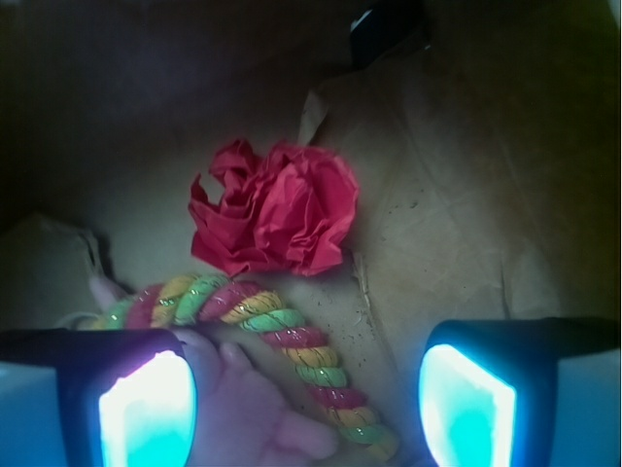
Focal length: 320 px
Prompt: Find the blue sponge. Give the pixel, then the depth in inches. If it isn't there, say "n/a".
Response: n/a

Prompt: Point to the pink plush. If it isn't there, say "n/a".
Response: (247, 419)

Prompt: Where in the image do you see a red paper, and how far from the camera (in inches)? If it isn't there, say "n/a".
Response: (277, 210), 4 inches

